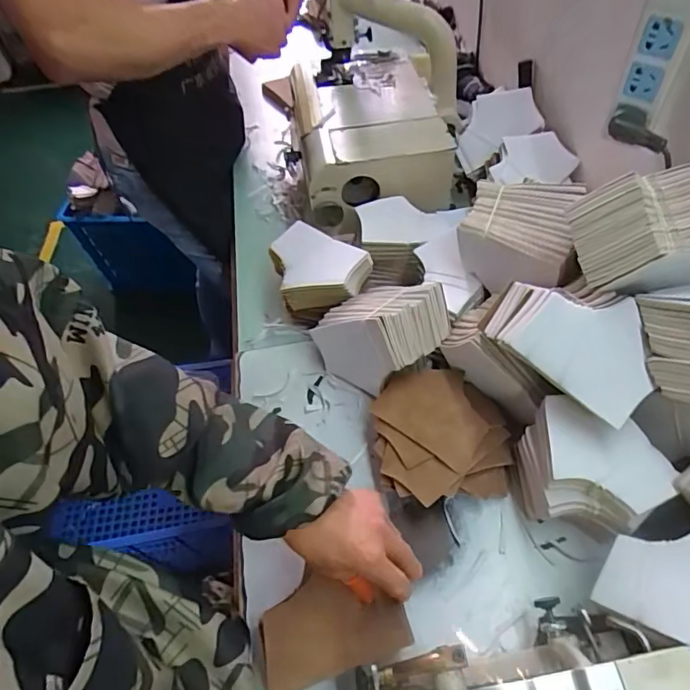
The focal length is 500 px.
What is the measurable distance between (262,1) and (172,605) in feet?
2.386

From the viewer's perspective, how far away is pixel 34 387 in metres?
0.290

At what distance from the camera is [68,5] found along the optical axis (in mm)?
581

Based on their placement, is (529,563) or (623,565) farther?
(529,563)

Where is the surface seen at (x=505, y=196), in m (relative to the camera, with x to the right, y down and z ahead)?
(0.193, -0.173, 0.578)

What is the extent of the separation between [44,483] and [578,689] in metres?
0.369

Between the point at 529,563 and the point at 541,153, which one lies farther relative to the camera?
the point at 541,153

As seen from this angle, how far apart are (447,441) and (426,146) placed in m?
0.440

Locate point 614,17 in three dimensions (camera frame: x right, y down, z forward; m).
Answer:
(0.481, -0.576, 0.857)

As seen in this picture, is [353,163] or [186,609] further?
[353,163]

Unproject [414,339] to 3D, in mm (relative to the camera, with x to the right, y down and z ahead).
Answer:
(84, -5, 576)

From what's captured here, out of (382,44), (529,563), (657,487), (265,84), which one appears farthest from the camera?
(265,84)

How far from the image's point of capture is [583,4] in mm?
903

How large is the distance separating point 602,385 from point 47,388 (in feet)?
1.429

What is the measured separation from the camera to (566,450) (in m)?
0.465

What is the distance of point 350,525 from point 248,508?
3.34 inches

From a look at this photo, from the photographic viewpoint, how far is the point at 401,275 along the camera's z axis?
72.7 centimetres

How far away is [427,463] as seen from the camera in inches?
20.98

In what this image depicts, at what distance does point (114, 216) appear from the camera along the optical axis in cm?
153.1

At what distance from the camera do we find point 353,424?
2.039ft

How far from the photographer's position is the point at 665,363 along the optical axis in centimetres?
43.4

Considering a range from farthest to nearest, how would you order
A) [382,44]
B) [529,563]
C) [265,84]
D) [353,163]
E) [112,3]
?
1. [265,84]
2. [382,44]
3. [353,163]
4. [112,3]
5. [529,563]

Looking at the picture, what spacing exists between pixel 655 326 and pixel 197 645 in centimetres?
47.3
